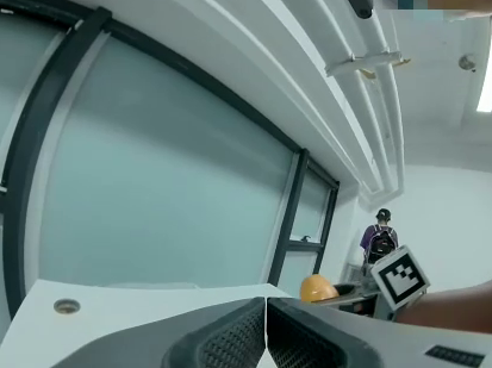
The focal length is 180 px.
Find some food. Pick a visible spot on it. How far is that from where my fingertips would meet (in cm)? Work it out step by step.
Where the fingertips would meet: at (276, 291), depth ≈ 11.0 cm
Food: at (318, 288), depth ≈ 28.6 cm
Ahead = object depth − fingertip depth = 28.6 − 11.0 = 17.6 cm
Right of the fingertips ≈ 8.5 cm
Down from the fingertips ≈ 8.4 cm
Distance = √(ahead² + right² + down²) = √(17.6² + 8.5² + 8.4²) = 21.3 cm
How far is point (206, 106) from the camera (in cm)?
100.5
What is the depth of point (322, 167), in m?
2.013
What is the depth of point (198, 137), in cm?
100.6
